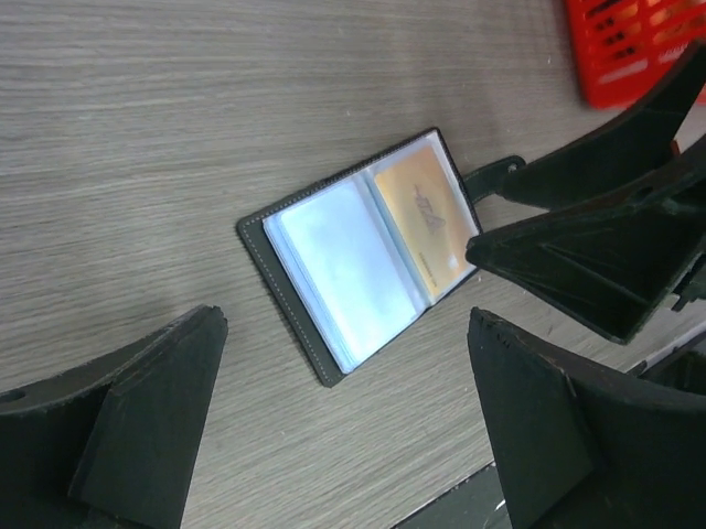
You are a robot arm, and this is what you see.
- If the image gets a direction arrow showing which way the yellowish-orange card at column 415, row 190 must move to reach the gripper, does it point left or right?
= left
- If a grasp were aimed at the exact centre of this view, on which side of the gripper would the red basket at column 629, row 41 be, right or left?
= right
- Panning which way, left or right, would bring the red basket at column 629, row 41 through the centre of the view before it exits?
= right
